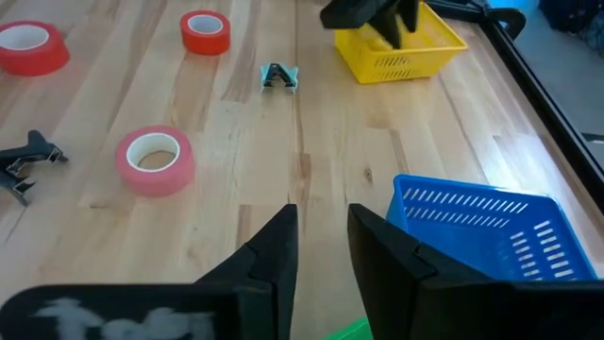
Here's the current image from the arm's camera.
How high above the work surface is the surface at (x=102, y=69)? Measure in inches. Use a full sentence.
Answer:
Relative to the work surface, the height of the surface at (x=102, y=69) is 0 inches.
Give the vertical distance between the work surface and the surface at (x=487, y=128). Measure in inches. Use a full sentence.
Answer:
Relative to the work surface, the height of the surface at (x=487, y=128) is 0 inches.
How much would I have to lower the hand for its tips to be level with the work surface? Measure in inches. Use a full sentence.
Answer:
The tool tip's height over the work surface is 6 inches.
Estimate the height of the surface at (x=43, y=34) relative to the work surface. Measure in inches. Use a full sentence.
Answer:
The surface at (x=43, y=34) is 1 inch above the work surface.
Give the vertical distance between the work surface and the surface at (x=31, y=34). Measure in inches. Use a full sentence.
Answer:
The surface at (x=31, y=34) is 1 inch above the work surface.
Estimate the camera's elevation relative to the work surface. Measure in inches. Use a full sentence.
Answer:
The camera is 10 inches above the work surface.
